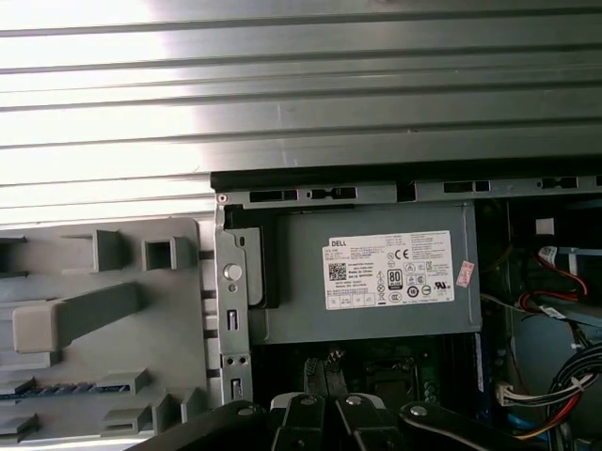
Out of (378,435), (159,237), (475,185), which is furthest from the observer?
(159,237)

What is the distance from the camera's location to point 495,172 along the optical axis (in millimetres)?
214

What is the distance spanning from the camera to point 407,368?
14.07 inches

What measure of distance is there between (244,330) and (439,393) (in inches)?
9.81

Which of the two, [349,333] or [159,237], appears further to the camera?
[159,237]

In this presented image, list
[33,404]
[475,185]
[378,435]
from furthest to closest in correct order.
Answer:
1. [33,404]
2. [475,185]
3. [378,435]

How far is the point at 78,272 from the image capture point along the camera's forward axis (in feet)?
1.090

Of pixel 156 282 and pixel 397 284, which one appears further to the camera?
pixel 156 282

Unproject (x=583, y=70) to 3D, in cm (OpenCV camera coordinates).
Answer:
(29.9, -16.8, 38.8)

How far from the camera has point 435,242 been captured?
0.730 feet

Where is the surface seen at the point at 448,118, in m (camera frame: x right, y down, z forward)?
(0.154, -0.116, 0.384)

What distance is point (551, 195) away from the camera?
8.52 inches

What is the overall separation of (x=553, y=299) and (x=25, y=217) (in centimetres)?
50.7

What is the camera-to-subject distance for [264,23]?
385 mm

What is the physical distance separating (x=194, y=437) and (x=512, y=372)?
374mm

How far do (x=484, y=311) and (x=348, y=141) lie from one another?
0.215 m

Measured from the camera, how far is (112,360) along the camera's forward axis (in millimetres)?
365

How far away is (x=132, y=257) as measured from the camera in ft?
1.214

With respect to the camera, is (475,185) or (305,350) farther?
(305,350)

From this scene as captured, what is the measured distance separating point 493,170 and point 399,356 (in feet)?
0.704

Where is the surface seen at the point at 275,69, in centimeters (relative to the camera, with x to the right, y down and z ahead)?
(-2.5, -16.6, 38.3)

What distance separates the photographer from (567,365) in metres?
0.319

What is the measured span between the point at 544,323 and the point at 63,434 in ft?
1.616
